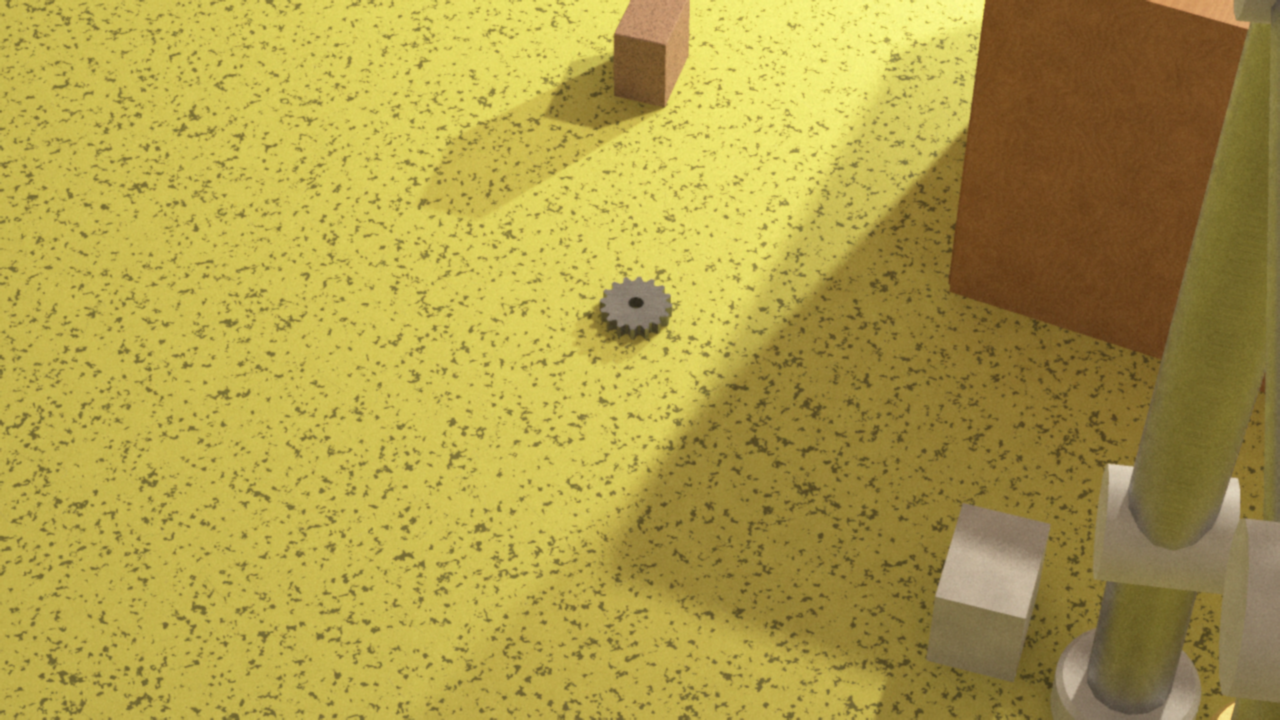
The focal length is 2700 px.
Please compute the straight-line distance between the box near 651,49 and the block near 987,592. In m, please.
0.55m
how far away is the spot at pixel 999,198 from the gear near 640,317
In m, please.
0.26m
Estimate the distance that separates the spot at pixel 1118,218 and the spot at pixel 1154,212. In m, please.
0.03m
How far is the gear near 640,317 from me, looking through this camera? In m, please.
1.90m
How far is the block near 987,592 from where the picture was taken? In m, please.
1.67m
